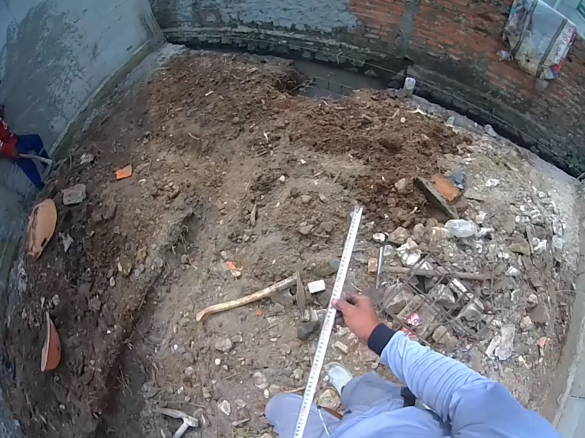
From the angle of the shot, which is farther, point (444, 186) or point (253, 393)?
point (444, 186)

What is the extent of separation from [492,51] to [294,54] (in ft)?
6.72

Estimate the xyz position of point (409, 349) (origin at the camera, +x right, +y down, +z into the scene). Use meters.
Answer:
(0.198, 0.229, 0.414)

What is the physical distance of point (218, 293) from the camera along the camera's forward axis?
1492mm

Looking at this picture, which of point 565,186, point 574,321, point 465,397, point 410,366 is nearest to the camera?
point 465,397

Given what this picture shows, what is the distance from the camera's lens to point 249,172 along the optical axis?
6.364ft

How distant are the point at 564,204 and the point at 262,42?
352.5cm

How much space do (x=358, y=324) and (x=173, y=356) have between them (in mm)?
1344

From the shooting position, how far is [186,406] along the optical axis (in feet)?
4.04

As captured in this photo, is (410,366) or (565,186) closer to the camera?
(410,366)

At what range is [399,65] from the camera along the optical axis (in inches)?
88.21

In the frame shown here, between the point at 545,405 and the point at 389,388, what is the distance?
1.65 m

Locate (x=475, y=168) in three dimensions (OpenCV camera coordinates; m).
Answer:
(1.220, -0.362, 1.560)

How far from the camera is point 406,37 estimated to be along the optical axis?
200.2 cm

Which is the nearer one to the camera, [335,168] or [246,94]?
[335,168]

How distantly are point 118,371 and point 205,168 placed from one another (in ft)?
5.25

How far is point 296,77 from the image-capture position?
8.284 ft

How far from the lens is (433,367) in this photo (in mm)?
372

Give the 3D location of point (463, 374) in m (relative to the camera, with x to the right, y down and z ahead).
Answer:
(0.263, 0.250, 0.327)

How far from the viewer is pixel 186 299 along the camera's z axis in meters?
1.48

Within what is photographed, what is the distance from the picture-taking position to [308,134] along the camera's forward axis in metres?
1.73

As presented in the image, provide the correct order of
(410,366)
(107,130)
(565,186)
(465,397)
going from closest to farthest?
1. (465,397)
2. (410,366)
3. (565,186)
4. (107,130)

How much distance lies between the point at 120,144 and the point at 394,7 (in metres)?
2.74
